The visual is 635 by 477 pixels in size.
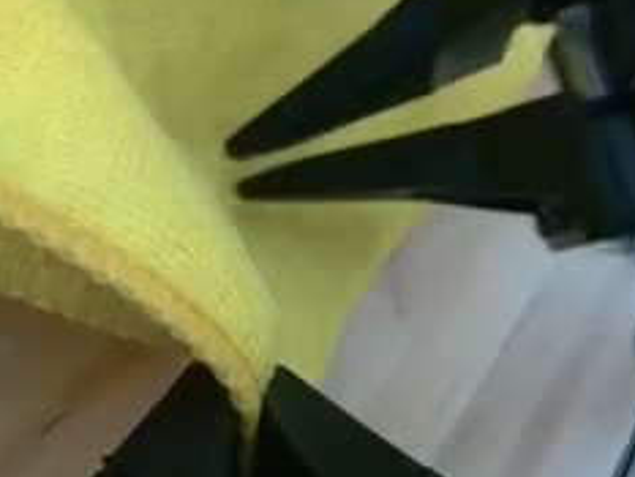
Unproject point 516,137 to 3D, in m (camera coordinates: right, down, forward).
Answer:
(0.038, -0.020, 0.185)

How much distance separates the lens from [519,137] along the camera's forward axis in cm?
18.4

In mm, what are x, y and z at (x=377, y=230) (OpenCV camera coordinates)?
(14, -2, 238)

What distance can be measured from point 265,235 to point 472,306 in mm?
100

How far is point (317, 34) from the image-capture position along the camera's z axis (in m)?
0.205

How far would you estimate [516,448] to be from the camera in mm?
313

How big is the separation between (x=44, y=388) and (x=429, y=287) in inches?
5.16

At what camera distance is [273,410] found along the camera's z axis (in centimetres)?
8.9

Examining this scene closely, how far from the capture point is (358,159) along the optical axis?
0.642 ft

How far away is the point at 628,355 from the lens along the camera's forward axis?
38.5 centimetres

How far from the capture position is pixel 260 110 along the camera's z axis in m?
0.194

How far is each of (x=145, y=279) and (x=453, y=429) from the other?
0.202 metres

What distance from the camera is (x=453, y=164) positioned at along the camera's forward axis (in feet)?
0.629

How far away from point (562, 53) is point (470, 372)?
0.132 metres

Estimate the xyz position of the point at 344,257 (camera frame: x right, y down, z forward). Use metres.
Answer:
(0.006, 0.005, 0.227)

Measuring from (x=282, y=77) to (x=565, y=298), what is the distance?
0.174 m

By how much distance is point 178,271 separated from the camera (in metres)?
0.096
